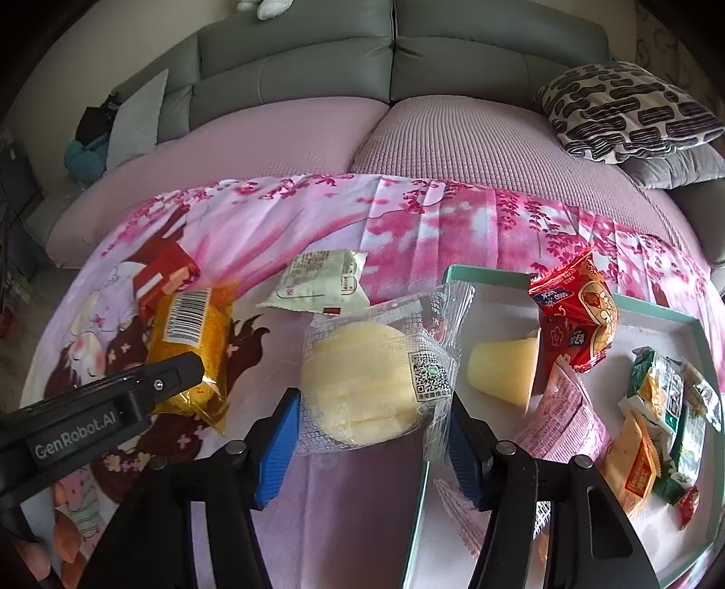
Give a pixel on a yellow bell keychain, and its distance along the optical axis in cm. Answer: not found
Give a pixel on a green-edged tray, and its distance along the optical axis in cm. Answer: x=480, y=274, 17 cm
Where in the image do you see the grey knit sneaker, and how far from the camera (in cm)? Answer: no grey knit sneaker in view
distance from camera to the yellow jelly cup? Round it. Answer: 13 cm
Determine the distance from the white-green packet located at x=322, y=281 to the point at x=431, y=226. Round it. Answer: 12 cm
Can you tell how far the red packet located at x=576, y=313 is from the camera? Round it. Answer: 12 cm
How much more distant than the point at x=472, y=494 is the point at x=408, y=95? Round it. Answer: 55 cm
